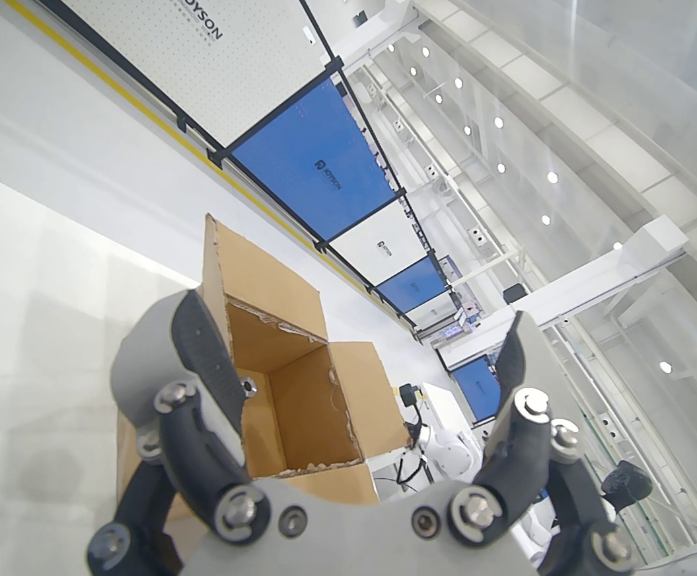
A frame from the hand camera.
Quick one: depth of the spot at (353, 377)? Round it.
Roughly 0.6m

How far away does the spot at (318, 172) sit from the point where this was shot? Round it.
Roughly 2.8m

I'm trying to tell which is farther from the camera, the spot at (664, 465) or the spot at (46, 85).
The spot at (664, 465)

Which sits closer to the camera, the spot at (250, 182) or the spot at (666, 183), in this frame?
The spot at (250, 182)

